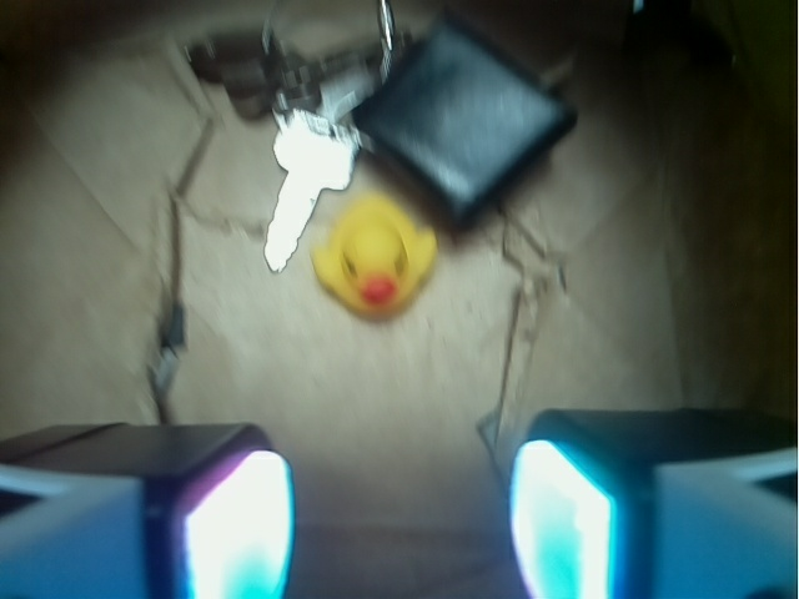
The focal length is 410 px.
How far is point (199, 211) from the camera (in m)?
0.14
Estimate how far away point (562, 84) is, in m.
0.14
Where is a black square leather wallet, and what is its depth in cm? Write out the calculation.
Position in the image: (458, 115)
Endpoints: (400, 63), (519, 174)
Apparent span = √((519 - 400)² + (174 - 63)²) = 163 px
True span ≈ 4.7 cm
Distance = focal length · true span / apparent span = 410 · 4.7 / 163 = 11.8 cm
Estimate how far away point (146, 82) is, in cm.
14.1
